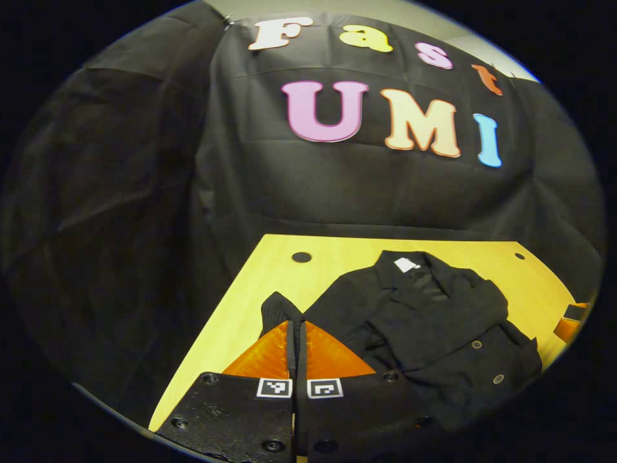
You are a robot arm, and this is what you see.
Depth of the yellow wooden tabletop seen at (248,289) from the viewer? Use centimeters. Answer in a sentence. The range from the camera to the yellow wooden tabletop seen at (248,289) is 36.6 cm.
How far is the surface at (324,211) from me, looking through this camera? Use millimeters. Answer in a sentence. The distance between the lens and the surface at (324,211) is 773 mm.
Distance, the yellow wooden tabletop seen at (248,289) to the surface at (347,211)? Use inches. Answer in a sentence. In the real scene, the yellow wooden tabletop seen at (248,289) and the surface at (347,211) are separated by 20.6 in, point to point.
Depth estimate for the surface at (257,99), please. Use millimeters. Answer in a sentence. Looking through the camera, the surface at (257,99) is about 610 mm away.
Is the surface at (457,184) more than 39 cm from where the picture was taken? Yes
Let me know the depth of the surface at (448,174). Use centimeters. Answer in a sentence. Relative to the camera, the surface at (448,174) sits at a depth of 64.5 cm.
